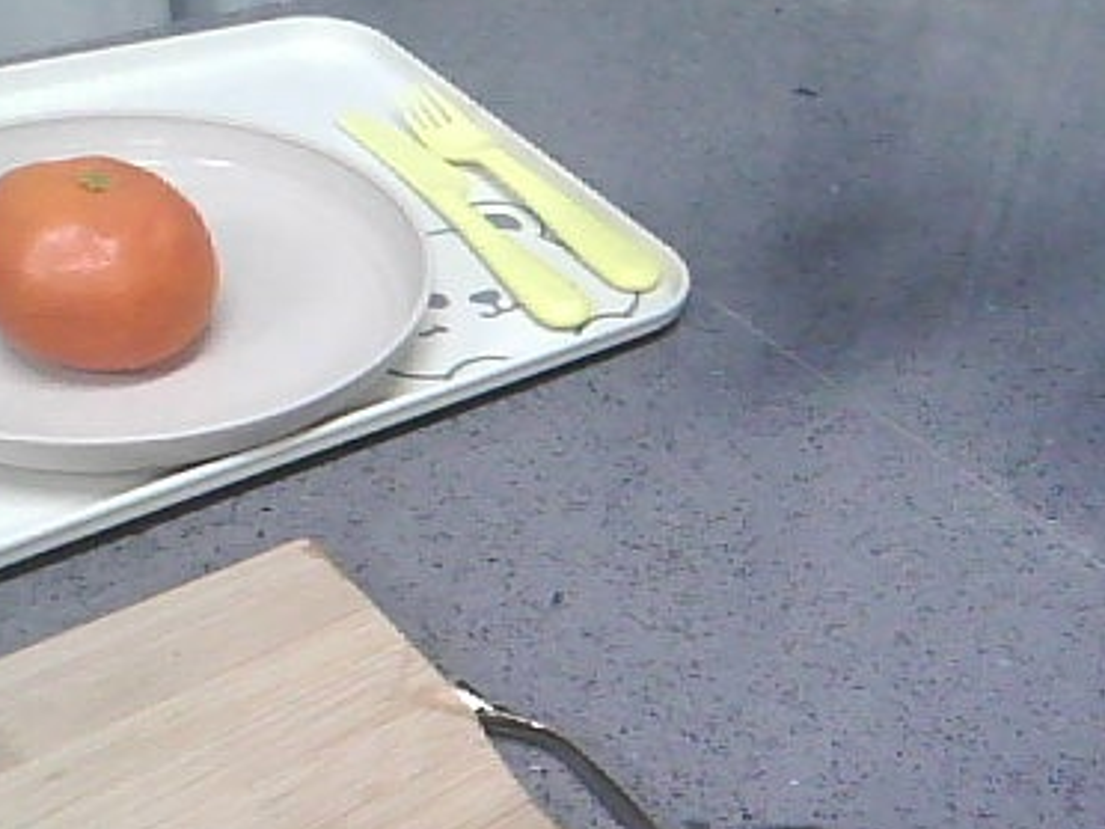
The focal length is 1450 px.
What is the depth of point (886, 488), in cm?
49.5
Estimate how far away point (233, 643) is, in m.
0.38
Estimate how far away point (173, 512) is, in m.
0.44
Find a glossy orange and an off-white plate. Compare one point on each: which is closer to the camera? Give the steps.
Glossy orange: pixel (90, 254), depth ≈ 43.6 cm
Off-white plate: pixel (322, 251), depth ≈ 54.6 cm
Comparison: 43.6 < 54.6
Closer to the camera: glossy orange
